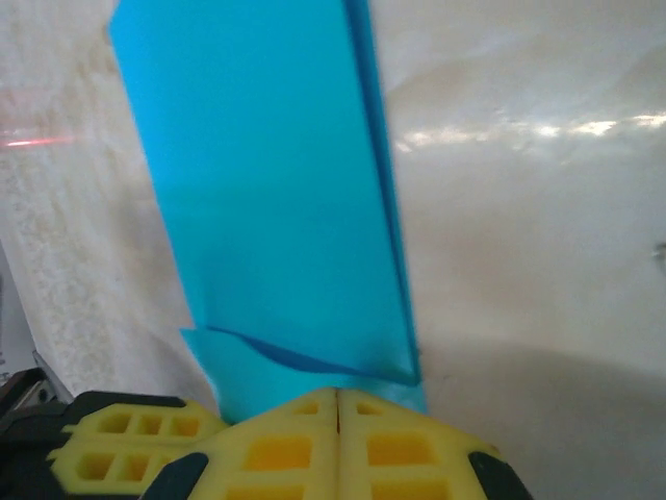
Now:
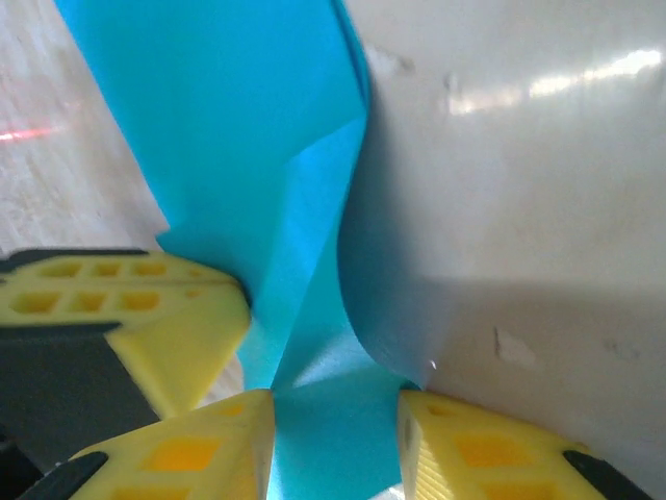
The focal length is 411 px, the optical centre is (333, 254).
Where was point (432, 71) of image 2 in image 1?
[438, 363]
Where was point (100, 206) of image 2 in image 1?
[121, 275]
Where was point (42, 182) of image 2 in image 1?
[62, 223]
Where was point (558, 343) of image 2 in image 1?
out of view
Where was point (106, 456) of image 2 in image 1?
on the gripper
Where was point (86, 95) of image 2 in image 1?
[128, 193]
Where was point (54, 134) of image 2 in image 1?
[86, 199]
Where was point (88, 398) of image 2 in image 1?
out of view
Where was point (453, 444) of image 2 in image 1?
on the gripper
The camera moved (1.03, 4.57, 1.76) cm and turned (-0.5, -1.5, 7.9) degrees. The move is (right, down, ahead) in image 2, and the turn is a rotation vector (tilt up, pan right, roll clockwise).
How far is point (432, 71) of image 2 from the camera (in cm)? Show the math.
In image 1: (438, 363)
Lens distortion: small
Corrected for the turn = (438, 363) rotated by (0.5, 1.5, -7.9) degrees = (463, 344)
Disparity in y = 344 - 71 = 273 px
Pixels from centre = 344 - 254 = 90 px
Depth = (focal length * move down - pixels from centre * move ahead) / disparity = (411 * 4.57 - 90 * 1.76) / 273 = (1878.27 - 158.4) / 273 = 1719.87 / 273 = 6.3 cm
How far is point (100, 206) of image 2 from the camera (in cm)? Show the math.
In image 1: (121, 275)
Lens distortion: small
Corrected for the turn = (121, 275) rotated by (0.5, 1.5, -7.9) degrees = (139, 299)
Disparity in y = 299 - 206 = 93 px
Pixels from centre = 299 - 254 = 45 px
Depth = (focal length * move down - pixels from centre * move ahead) / disparity = (411 * 4.57 - 45 * 1.76) / 93 = (1878.27 - 79.2) / 93 = 1799.07 / 93 = 19.3 cm
